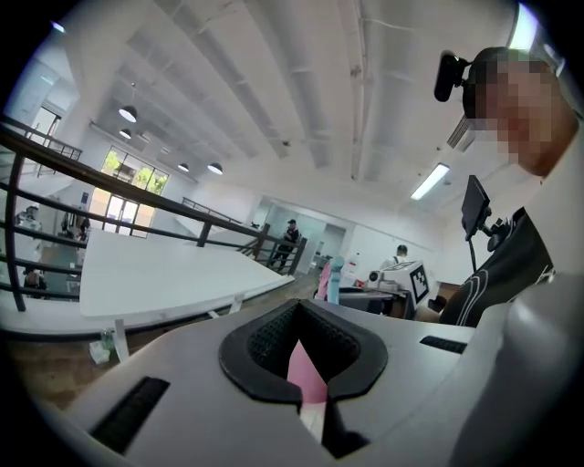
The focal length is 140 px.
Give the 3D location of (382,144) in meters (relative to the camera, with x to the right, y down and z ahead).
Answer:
(1.914, -1.930, 2.403)

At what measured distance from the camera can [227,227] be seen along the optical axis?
1356mm

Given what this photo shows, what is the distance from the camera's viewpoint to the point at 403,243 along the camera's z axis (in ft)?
10.51

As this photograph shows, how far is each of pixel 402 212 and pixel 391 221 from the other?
1.589 ft

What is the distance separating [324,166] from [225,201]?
4068mm

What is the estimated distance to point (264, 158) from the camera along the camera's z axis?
5039mm

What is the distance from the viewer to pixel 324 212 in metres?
4.07

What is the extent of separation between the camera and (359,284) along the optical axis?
128.54 inches

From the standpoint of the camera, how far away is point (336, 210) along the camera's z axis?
3.98m

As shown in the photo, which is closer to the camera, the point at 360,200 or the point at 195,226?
the point at 360,200

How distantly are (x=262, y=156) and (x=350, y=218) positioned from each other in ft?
13.69

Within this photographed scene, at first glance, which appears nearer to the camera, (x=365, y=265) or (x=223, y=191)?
(x=365, y=265)

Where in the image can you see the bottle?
[328, 279]

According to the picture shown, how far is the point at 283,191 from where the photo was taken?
15.052 feet

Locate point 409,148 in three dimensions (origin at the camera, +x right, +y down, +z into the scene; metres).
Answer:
(2.354, -1.749, 2.086)

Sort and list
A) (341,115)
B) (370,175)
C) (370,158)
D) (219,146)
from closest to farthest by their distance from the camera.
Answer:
(341,115), (370,158), (370,175), (219,146)

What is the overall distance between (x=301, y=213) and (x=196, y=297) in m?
5.58

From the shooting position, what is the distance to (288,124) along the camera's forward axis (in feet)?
10.22
